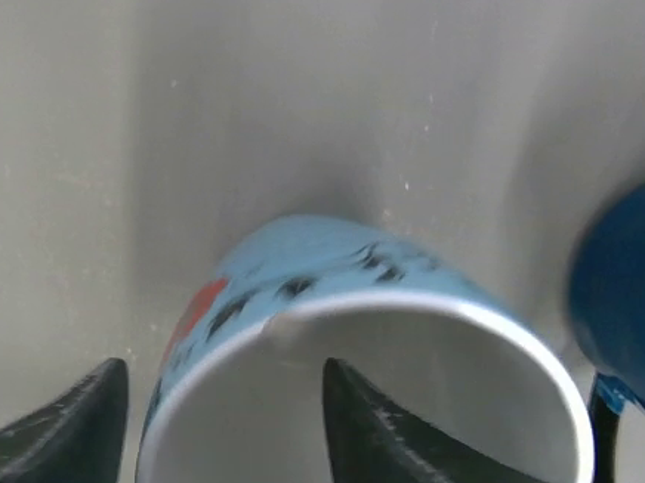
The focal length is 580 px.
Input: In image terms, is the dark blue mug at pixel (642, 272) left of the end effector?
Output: no
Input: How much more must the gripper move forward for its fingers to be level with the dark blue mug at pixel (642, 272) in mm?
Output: 29 millimetres
